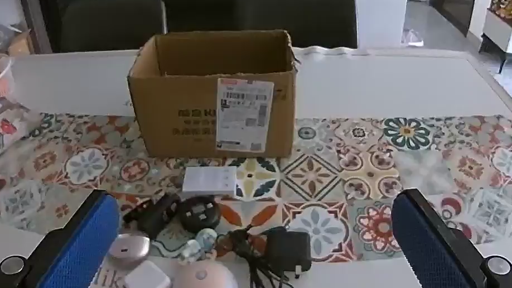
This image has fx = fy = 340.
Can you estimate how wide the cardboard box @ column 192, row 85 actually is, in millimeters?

225 millimeters

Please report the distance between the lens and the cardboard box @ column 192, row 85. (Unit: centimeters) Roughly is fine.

45 centimeters

